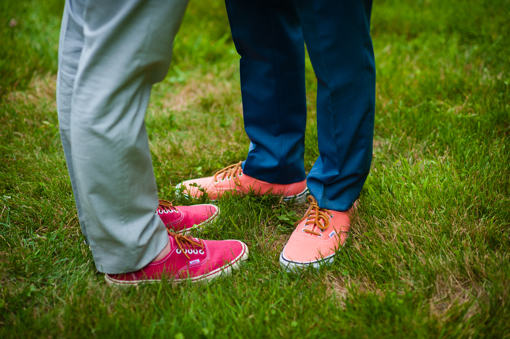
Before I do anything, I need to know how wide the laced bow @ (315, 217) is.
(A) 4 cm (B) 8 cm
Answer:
(B) 8 cm
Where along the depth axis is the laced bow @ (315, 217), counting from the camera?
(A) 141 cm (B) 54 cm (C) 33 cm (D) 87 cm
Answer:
(D) 87 cm
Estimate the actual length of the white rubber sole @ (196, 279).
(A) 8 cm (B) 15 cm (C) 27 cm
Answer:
(C) 27 cm
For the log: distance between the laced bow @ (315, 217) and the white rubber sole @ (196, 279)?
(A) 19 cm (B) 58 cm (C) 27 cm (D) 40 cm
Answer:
(C) 27 cm
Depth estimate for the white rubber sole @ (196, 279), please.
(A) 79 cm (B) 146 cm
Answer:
(A) 79 cm
